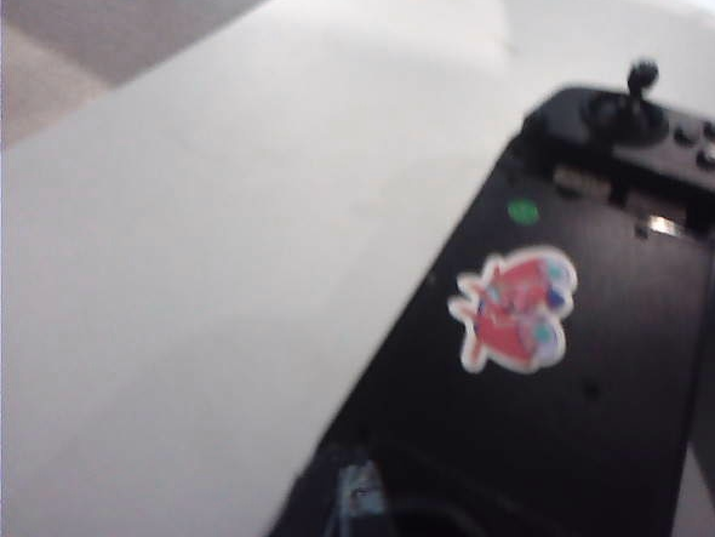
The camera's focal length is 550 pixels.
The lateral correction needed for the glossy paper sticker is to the right.
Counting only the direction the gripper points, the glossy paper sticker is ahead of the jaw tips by 7.0 centimeters.
